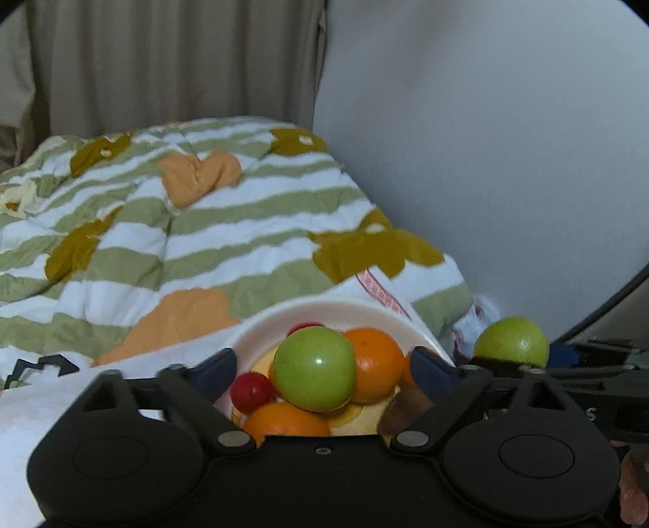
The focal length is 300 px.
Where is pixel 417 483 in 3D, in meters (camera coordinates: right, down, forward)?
(0.018, 0.039, 0.048)

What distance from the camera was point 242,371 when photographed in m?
0.215

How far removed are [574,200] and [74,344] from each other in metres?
0.893

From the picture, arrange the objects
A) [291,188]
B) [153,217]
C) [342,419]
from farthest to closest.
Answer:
[291,188], [153,217], [342,419]

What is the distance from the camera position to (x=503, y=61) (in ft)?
1.387

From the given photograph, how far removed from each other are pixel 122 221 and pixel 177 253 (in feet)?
0.438

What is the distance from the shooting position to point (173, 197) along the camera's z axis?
590 millimetres

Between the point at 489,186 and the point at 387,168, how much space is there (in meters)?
0.353

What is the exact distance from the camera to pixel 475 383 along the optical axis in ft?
0.284

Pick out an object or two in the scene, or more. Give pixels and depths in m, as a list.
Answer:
- striped blanket (195,227): 0.595 m

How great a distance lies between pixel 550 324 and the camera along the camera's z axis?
53.3cm

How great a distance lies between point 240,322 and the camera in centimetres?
41.5

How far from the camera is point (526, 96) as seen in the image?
1.381ft

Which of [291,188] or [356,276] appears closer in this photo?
[356,276]

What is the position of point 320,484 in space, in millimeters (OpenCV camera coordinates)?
(-1, 39, 50)

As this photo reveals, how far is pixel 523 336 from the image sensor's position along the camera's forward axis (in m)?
0.158

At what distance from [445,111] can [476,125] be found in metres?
0.096

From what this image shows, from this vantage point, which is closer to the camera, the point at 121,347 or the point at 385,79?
the point at 121,347
